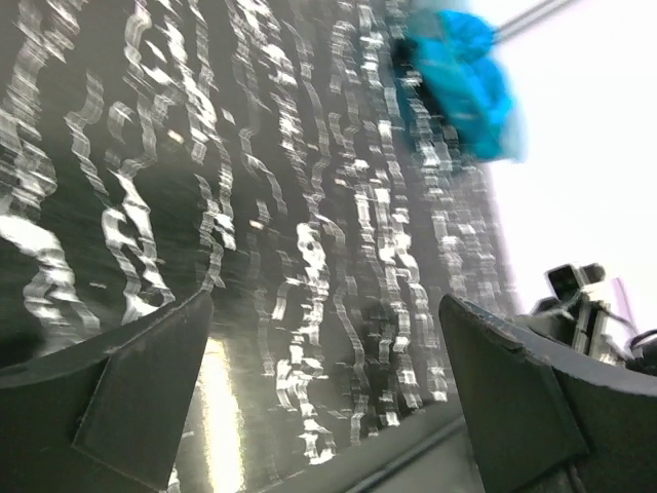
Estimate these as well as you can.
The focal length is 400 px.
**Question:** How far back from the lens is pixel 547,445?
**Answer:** about 78 millimeters

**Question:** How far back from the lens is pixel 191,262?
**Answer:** about 275 millimeters

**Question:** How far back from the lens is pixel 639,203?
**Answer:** about 718 millimeters

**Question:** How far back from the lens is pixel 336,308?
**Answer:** about 376 millimeters

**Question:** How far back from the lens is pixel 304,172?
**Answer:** about 390 millimeters

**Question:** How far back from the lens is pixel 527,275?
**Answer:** about 834 millimeters

